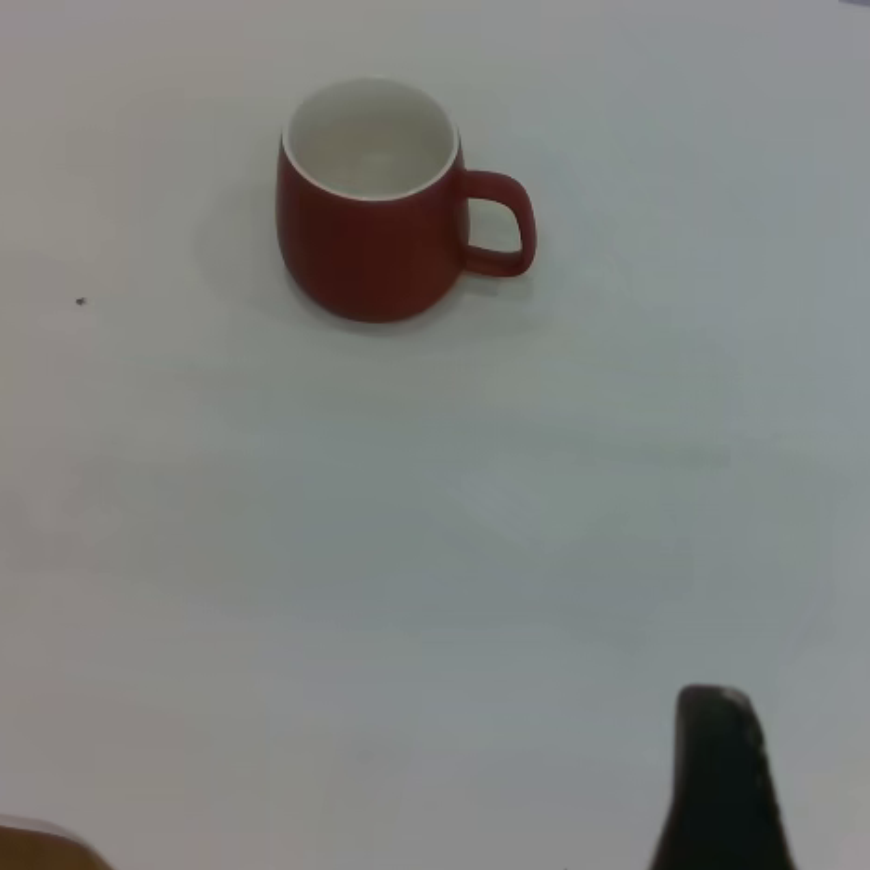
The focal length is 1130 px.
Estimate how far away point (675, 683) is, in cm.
48.3
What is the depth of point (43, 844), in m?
0.43
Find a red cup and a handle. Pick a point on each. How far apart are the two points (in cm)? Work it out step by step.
Red cup: at (374, 181), depth ≈ 58.7 cm
Handle: at (480, 184), depth ≈ 54.7 cm
Offset in the image plane ≈ 5.8 cm
Depth offset = 58.7 - 54.7 = 4.0 cm
Straight-line distance = √(offset in the image plane² + depth offset²) = √(5.8² + 4.0²) = 7.0 cm
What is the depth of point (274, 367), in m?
0.55
